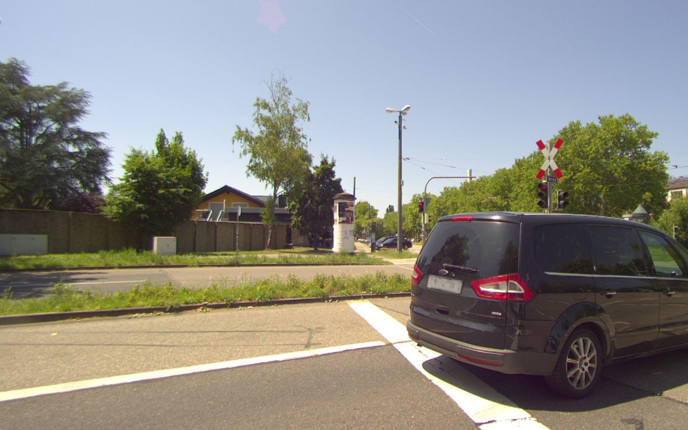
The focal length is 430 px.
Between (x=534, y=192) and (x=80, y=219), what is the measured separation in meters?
56.4

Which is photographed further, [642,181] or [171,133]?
[642,181]

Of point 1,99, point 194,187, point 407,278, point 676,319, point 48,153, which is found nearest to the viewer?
point 407,278

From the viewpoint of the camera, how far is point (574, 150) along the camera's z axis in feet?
163

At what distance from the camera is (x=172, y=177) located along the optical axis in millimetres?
26596

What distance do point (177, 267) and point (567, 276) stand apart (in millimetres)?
13493

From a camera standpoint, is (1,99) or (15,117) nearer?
(1,99)

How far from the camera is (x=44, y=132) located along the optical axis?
45.2 meters

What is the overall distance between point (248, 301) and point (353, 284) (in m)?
2.52

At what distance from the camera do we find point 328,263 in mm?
17751

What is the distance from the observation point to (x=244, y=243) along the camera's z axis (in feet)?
121

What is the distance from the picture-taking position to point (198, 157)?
28.3 m

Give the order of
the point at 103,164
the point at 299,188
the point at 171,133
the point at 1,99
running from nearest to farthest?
the point at 171,133
the point at 299,188
the point at 1,99
the point at 103,164

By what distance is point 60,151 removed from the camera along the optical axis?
46693 millimetres

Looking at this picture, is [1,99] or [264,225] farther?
[1,99]

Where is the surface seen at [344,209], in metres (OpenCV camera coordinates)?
(0.04, -0.35, 29.59)

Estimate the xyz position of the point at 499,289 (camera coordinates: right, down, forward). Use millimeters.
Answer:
(1290, 590, 3462)

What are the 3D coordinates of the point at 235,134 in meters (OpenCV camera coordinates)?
(-8.63, -6.15, 35.23)

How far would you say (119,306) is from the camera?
7.44 m

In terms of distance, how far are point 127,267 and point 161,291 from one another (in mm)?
7066

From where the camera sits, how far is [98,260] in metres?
15.1

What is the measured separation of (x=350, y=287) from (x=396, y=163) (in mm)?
23656

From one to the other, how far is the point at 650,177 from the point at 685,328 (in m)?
52.9
